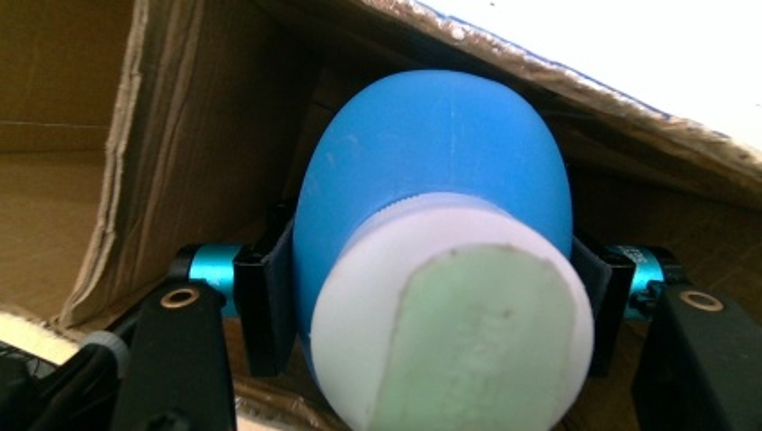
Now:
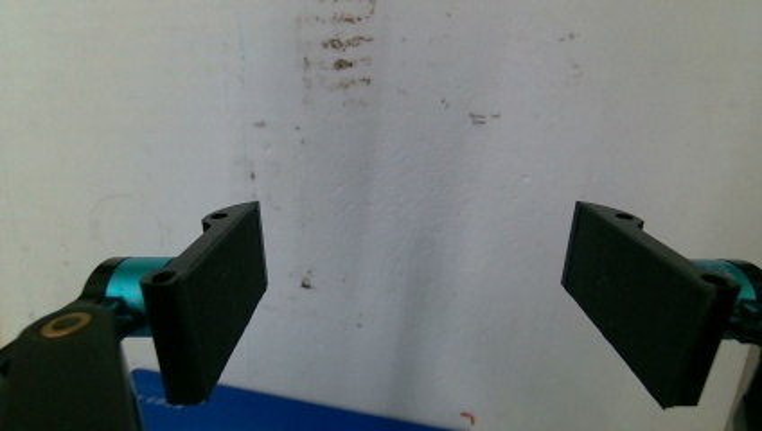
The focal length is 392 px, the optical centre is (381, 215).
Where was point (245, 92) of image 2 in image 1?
out of view
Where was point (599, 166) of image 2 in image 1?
out of view
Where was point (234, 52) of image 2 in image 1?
out of view
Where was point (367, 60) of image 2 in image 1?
out of view
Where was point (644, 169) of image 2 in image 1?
out of view
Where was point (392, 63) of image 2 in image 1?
out of view
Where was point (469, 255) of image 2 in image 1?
out of view
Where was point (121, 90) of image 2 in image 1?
out of view
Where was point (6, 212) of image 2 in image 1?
out of view
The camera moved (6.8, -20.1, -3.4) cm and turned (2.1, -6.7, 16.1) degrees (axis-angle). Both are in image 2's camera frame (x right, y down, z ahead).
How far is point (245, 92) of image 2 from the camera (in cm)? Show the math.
Same point in image 1: out of view, so can't triangulate
Depth ≈ 23.0 cm
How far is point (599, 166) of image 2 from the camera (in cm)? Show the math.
Same point in image 1: out of view, so can't triangulate
Depth ≈ 20.9 cm
